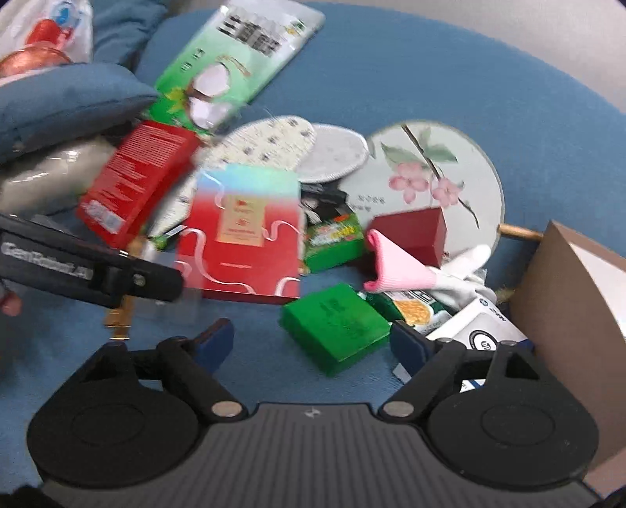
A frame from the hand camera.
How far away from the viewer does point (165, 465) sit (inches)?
1.5
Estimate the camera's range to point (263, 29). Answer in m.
0.325
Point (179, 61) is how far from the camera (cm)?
35.4
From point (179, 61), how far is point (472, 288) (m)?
0.514
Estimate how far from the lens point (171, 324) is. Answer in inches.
7.1
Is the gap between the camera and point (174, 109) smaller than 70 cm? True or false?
true
